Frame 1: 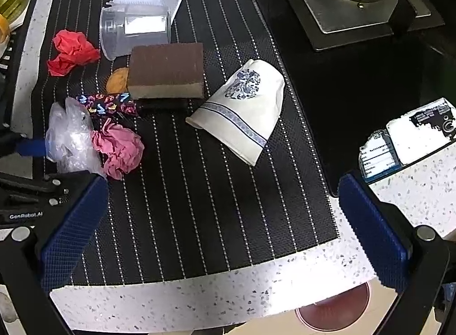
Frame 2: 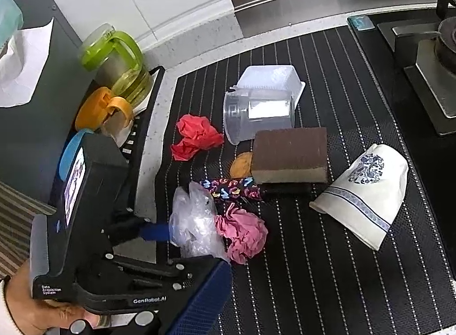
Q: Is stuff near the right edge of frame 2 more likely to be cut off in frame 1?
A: no
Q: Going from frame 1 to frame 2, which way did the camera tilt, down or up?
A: up
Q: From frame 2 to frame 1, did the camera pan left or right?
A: right
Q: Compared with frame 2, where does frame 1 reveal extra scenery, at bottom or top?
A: bottom
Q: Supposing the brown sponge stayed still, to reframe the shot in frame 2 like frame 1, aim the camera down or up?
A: down
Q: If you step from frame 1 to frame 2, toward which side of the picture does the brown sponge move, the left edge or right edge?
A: right edge
